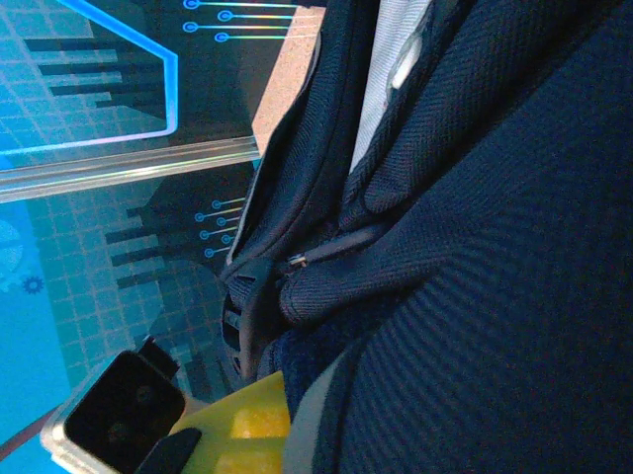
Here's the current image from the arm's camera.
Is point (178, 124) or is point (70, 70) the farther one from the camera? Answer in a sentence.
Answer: It would be point (178, 124).
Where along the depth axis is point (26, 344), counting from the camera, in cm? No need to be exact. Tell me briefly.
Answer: Approximately 64 centimeters.
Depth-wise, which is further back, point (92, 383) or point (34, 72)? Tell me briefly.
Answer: Probably point (34, 72).
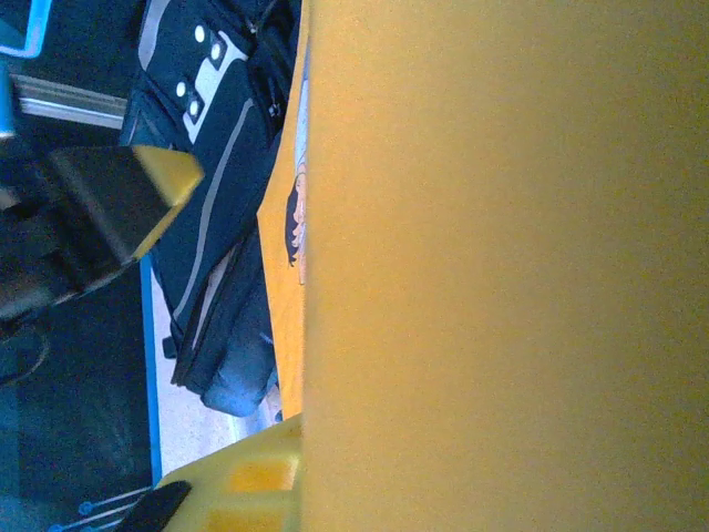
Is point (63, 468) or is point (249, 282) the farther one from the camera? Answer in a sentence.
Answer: It would be point (63, 468).
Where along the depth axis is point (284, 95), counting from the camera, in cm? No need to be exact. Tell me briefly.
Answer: Approximately 30 centimeters.
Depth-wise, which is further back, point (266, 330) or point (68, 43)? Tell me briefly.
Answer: Probably point (68, 43).
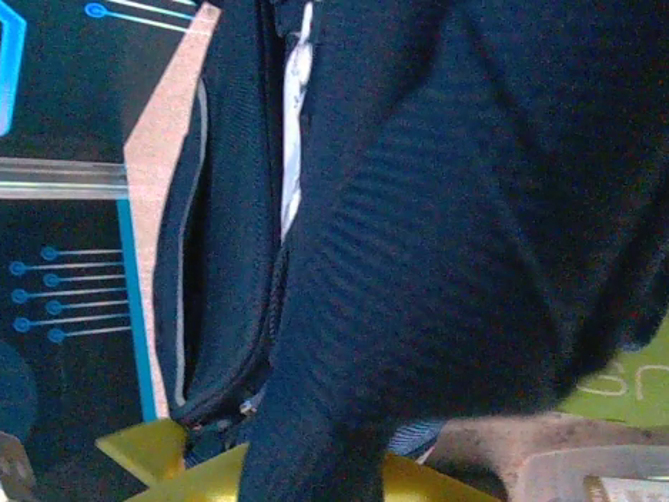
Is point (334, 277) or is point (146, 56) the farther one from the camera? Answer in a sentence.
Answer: It would be point (146, 56).
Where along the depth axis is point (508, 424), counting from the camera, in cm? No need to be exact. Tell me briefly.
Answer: Approximately 24 centimeters.
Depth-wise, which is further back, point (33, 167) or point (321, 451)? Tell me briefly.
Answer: Probably point (33, 167).
